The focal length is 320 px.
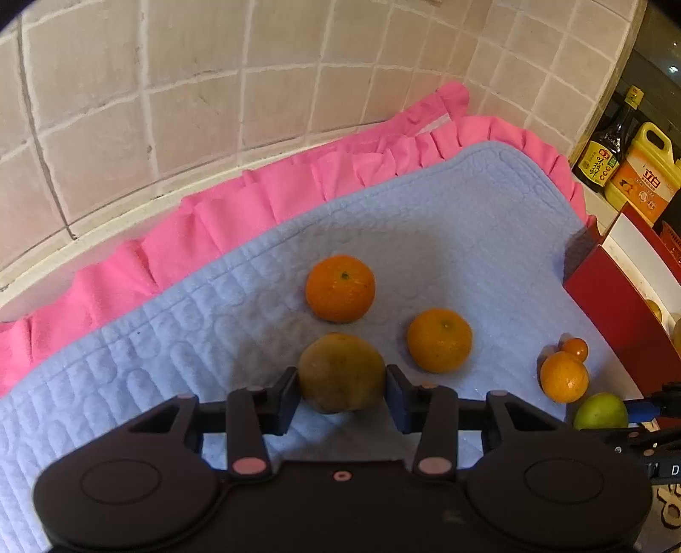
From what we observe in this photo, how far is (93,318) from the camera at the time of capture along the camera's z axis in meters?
0.146

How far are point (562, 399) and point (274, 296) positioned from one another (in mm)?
208

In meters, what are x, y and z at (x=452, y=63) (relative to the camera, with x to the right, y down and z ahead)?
(0.151, -0.318, 0.323)

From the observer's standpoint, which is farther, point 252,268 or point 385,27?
point 385,27

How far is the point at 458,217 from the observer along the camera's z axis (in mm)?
288

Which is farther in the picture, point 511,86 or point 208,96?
point 511,86

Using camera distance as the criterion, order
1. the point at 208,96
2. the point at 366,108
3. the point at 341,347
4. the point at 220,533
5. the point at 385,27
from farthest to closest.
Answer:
the point at 366,108 > the point at 385,27 > the point at 208,96 > the point at 341,347 > the point at 220,533

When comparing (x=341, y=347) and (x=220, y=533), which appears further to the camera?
(x=341, y=347)

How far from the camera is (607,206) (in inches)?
18.35

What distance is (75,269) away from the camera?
15.9cm

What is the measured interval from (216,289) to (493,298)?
20.3 centimetres

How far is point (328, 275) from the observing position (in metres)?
0.179

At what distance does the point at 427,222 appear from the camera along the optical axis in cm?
27.0

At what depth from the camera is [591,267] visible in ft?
0.762

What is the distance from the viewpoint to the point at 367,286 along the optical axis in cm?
18.3

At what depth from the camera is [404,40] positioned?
0.809 feet

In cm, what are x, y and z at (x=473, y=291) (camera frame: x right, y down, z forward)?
(10.3, -0.5, 23.2)

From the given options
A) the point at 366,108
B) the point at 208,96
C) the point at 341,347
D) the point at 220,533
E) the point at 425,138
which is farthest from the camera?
the point at 425,138

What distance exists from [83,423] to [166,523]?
0.433ft

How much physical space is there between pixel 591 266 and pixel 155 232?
36.6 cm

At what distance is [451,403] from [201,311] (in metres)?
0.145

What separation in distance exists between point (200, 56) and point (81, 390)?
0.701ft

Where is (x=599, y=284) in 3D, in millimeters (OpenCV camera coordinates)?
(248, -13, 230)
